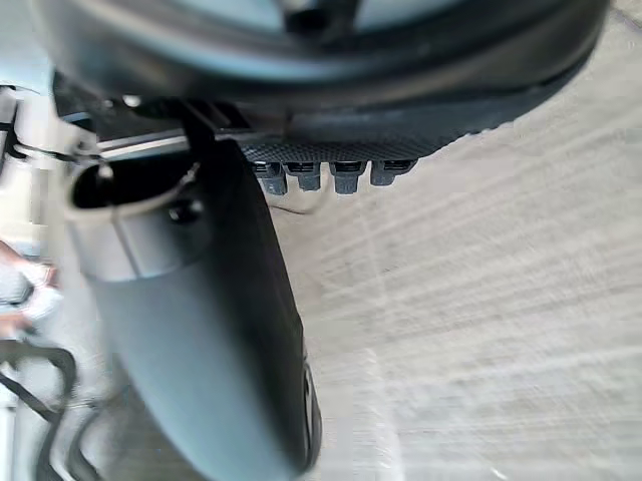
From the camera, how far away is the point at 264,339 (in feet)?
0.189

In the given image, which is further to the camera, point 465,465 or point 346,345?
point 346,345

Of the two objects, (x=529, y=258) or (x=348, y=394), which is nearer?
(x=529, y=258)

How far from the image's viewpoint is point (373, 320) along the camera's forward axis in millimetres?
719

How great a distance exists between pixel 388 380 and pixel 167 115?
2.367ft

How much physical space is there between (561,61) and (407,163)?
5.2cm

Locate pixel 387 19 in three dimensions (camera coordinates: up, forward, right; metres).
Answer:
(0.030, 0.040, 0.008)

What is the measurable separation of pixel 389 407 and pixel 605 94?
2.335ft

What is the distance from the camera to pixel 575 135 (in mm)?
521

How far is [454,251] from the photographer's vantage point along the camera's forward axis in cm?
62.3

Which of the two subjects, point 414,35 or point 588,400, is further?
point 588,400

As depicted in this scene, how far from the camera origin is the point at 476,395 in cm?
56.2

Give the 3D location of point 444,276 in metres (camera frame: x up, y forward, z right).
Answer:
(-0.065, 0.628, 0.245)

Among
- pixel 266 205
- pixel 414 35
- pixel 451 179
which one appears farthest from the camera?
pixel 451 179

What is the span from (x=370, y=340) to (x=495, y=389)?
0.265 metres

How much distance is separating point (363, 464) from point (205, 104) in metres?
0.826

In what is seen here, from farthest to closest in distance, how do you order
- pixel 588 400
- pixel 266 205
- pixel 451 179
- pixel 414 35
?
pixel 451 179
pixel 588 400
pixel 266 205
pixel 414 35

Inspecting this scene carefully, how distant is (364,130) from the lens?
64 millimetres

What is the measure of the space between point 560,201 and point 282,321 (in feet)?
2.047

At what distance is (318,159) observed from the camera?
0.084 m

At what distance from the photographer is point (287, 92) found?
0.160 feet

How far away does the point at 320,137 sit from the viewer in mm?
68

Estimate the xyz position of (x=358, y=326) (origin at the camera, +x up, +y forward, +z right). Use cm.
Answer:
(-20.0, 74.3, 7.9)
